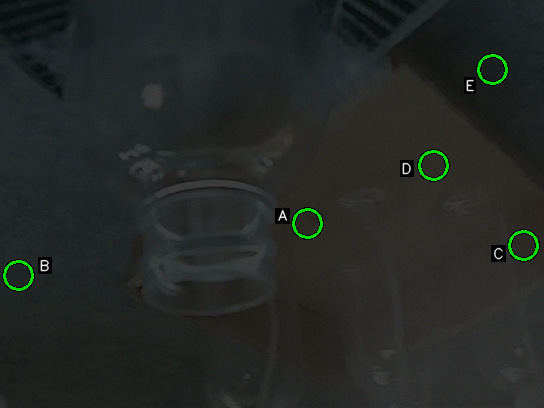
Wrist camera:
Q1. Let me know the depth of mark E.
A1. 0.244 m

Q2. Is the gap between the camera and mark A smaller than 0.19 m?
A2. nope

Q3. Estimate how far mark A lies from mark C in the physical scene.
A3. 0.102 m

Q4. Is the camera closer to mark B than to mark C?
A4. nope

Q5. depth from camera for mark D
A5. 0.278 m

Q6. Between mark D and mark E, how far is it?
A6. 0.054 m

